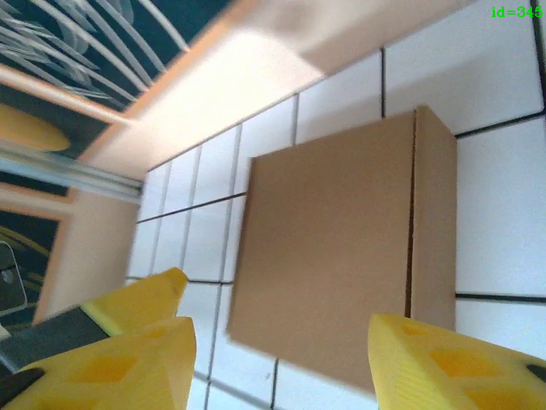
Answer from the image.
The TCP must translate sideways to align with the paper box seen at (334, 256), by 0.035 m right.
